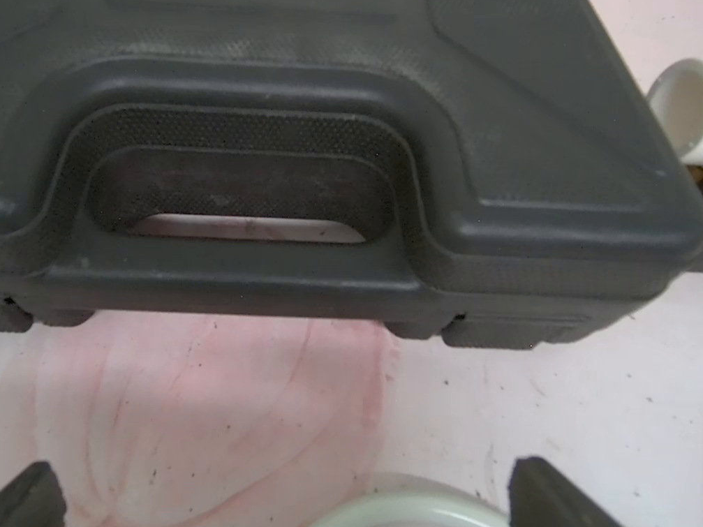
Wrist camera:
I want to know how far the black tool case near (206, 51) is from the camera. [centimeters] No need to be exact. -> The black tool case near (206, 51) sits about 13 cm away.
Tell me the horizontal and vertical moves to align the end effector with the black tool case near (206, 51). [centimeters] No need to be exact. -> Go 2 cm to the left and 7 cm up.
